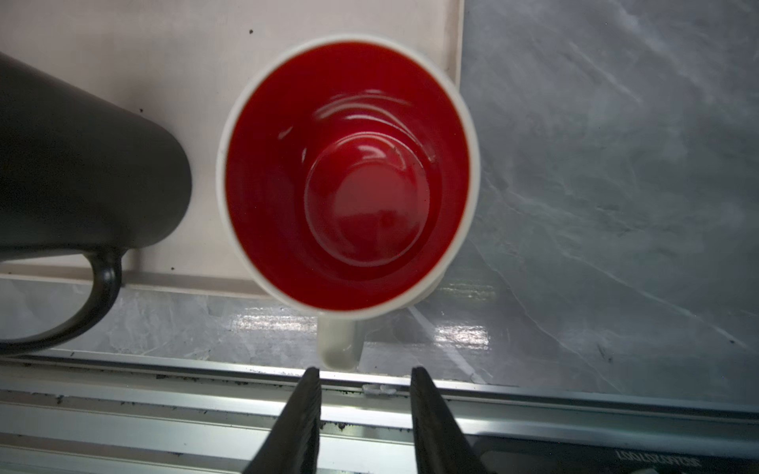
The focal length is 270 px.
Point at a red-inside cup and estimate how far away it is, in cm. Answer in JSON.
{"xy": [349, 168], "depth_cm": 15.1}
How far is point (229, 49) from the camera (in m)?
0.172
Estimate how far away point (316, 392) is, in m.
0.083
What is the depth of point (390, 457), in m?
0.169
